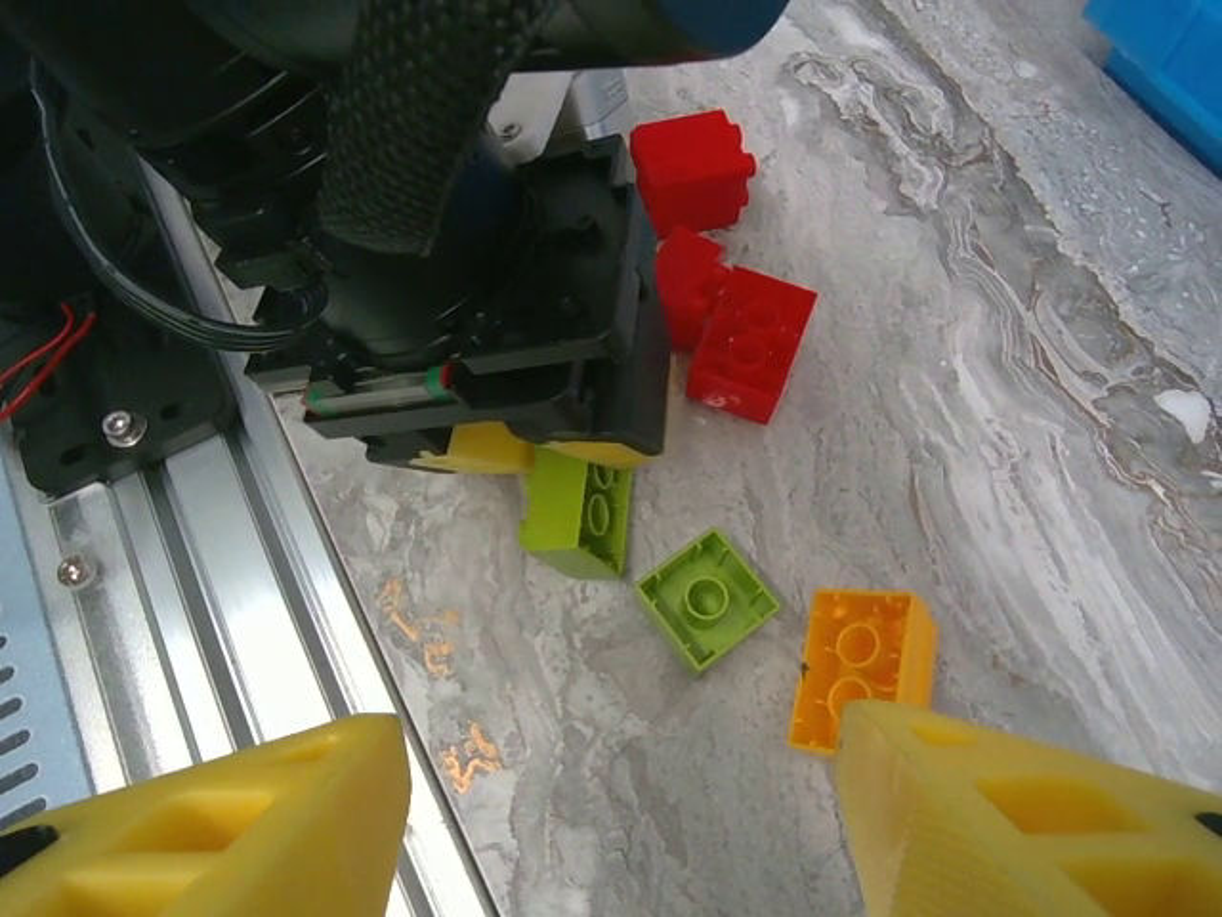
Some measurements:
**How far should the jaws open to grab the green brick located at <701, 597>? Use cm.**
3.2

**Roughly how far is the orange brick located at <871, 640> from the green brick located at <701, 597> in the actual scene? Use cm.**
5.0

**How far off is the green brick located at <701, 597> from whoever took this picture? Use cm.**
22.5

